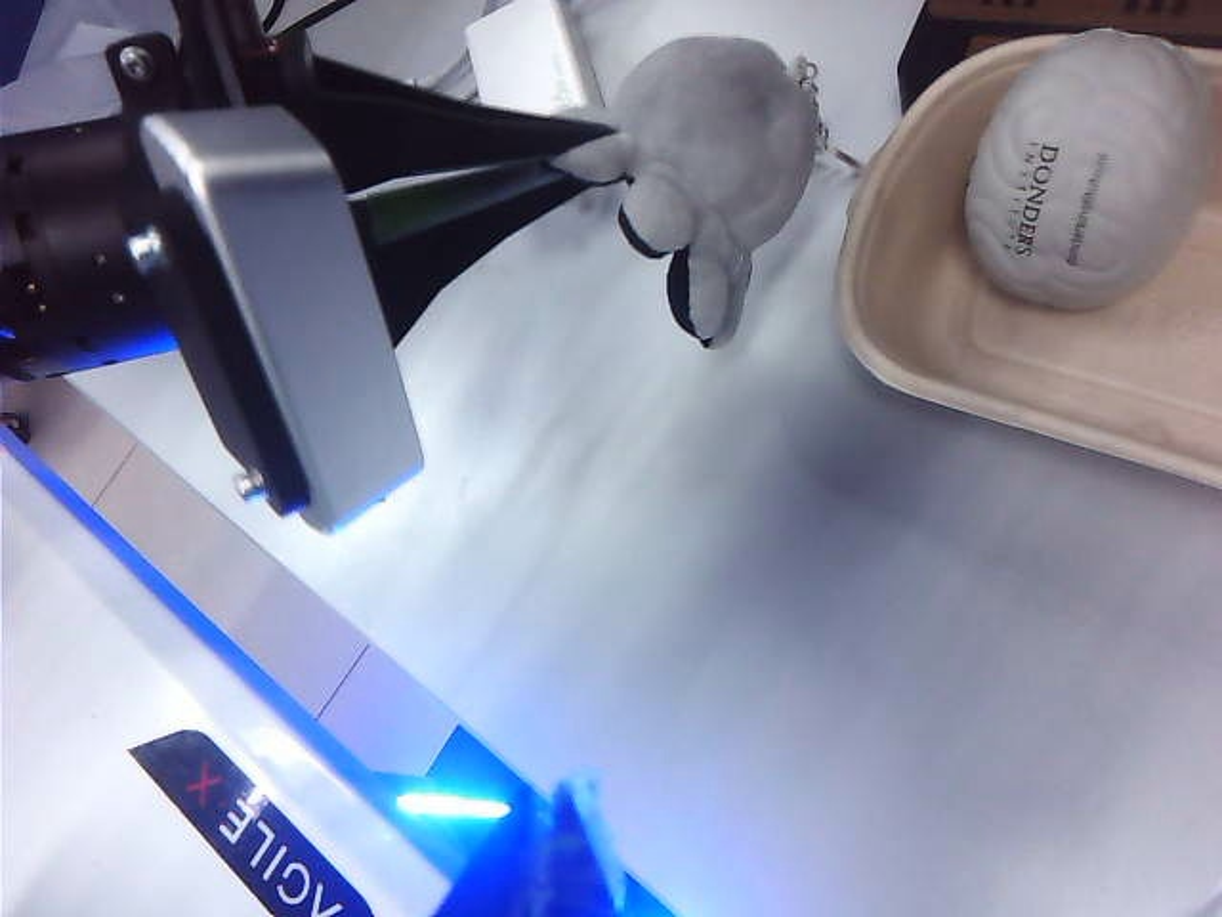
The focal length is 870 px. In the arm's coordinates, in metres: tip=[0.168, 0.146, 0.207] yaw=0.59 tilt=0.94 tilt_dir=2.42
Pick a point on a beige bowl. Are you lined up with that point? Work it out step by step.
Beige bowl: pixel (1121, 377)
Where the gripper would land if it went straight down: (810, 782)
Offset right in the image ≈ 0.100 m
Offset up in the image ≈ 0.117 m
Image right, in the arm's axes = (cos(yaw), sin(yaw)) = (cos(0.59), sin(0.59)) = (0.831, 0.556)
Image up, in the arm's axes = (-sin(yaw), cos(yaw)) = (-0.556, 0.831)
Move = offset right × image right + offset up × image up = 0.100 × (0.831, 0.556) + 0.117 × (-0.556, 0.831) = (0.018, 0.153) m
Target = tip + move = (0.168, 0.146) + (0.018, 0.153) = (0.186, 0.299) m
Distance to move = √(0.018² + 0.153²) = 0.154 m
Lined up (within 0.02 m)? 0.154 ≥ 0.02, so no
